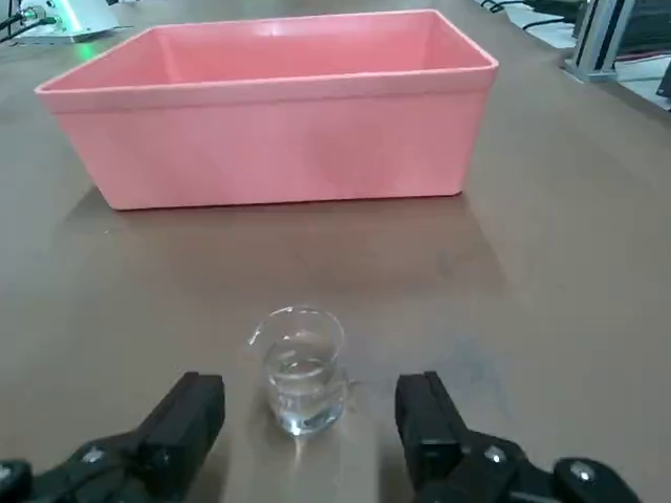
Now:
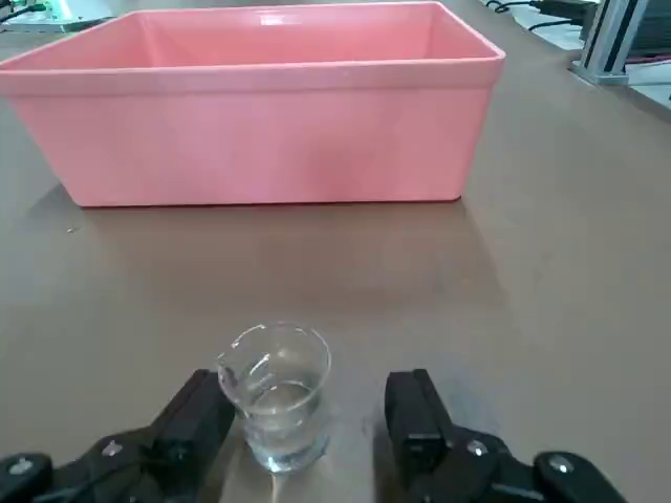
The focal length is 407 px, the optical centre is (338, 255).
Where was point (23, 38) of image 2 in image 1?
[35, 50]
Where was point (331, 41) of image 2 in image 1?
[336, 50]
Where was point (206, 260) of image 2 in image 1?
[233, 254]
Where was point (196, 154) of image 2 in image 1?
[220, 160]
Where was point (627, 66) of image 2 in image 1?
[616, 63]
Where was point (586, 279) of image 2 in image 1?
[574, 261]
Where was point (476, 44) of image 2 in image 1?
[472, 53]
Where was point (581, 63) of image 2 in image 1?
[573, 61]
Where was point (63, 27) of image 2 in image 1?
[73, 39]
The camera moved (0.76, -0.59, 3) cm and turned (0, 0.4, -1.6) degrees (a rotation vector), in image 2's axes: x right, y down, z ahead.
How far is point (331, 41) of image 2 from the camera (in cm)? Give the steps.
Same point in image 1: (336, 50)
Lens distortion: small
Without the rotation = (336, 50) rotated by (0, -0.4, 1.6) degrees = (339, 50)
Disparity in y = 50 - 41 = 9 px, too small to triangulate
Estimated depth ≈ 43.7 cm
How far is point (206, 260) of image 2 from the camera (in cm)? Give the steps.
Same point in image 1: (233, 254)
Lens distortion: small
Without the rotation = (233, 254) rotated by (0, -0.4, 1.6) degrees = (230, 251)
Disparity in x = 230 - 206 = 24 px
Pixels from centre = 230 - 338 = -108 px
Depth = (focal length · move right - pixels from centre · move ahead) / disparity = (407 · 0.76 - (-108) · 3) / 24 = (309.32 - (-324)) / 24 = 633.32 / 24 = 26.4 cm
